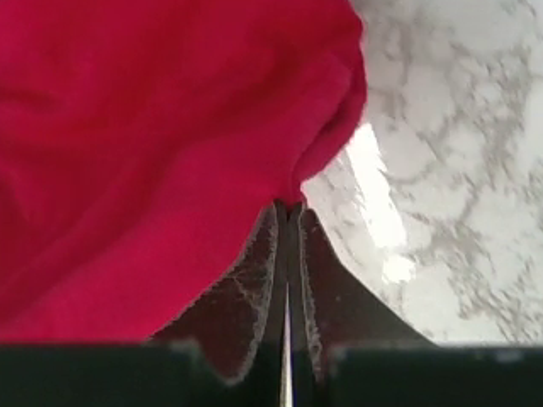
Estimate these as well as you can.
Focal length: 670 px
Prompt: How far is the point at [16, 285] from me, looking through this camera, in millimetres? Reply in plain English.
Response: It's 315 millimeters away.

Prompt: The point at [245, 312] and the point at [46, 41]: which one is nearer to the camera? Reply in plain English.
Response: Going with the point at [245, 312].

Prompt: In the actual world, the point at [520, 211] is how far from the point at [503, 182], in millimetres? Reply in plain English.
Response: Just about 13 millimeters.

